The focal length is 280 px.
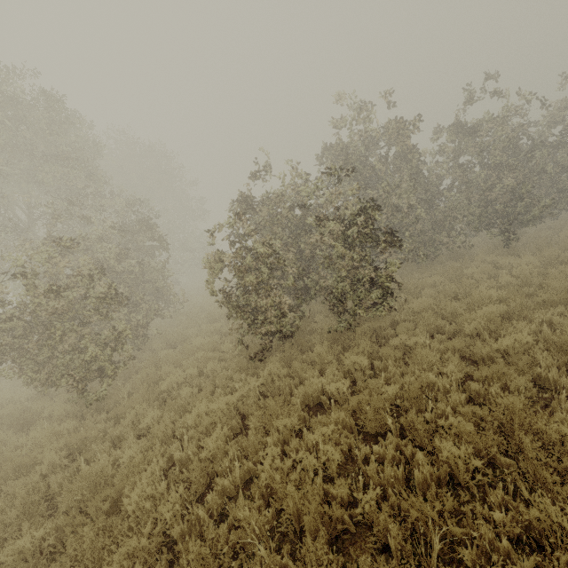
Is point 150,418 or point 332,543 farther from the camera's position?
point 150,418

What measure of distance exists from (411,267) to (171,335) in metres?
11.0

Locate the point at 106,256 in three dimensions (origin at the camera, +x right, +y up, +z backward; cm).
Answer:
(-615, 97, -982)

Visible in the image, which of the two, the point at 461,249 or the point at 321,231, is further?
the point at 461,249

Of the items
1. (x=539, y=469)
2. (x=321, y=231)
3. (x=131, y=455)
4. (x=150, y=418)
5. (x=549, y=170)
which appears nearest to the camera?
(x=539, y=469)

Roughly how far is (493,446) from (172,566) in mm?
4249

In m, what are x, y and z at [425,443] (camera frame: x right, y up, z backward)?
(2.08, -2.34, -4.18)

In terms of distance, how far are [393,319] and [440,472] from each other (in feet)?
17.1

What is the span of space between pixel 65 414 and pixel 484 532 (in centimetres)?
895

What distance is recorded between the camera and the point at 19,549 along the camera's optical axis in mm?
3689

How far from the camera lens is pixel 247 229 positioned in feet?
22.6

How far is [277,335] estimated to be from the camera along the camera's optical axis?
7.36 meters

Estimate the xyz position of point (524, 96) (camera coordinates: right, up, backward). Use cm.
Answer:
(935, 731, -1106)

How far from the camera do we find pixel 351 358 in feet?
19.6

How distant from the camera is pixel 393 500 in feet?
11.0

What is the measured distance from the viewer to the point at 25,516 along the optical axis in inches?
173

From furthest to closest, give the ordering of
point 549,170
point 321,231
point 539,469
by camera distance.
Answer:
point 549,170
point 321,231
point 539,469

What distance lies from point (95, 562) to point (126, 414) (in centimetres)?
307

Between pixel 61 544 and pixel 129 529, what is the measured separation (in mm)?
1126

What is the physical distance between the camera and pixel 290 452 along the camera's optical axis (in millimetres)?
4539

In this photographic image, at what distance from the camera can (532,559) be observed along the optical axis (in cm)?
234

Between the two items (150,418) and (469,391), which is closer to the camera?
(469,391)

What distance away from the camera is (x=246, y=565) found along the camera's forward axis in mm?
3201
